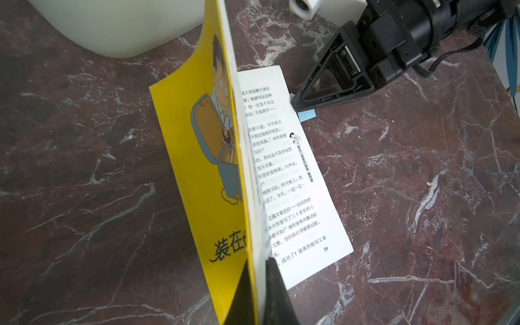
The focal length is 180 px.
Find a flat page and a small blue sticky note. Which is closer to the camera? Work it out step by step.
Flat page: at (295, 197), depth ≈ 20.1 cm
Small blue sticky note: at (307, 115), depth ≈ 23.0 cm
Compare the depths: 20.1 < 23.0
Answer: flat page
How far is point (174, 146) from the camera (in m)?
0.169
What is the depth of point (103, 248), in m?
0.147
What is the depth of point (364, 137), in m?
0.252
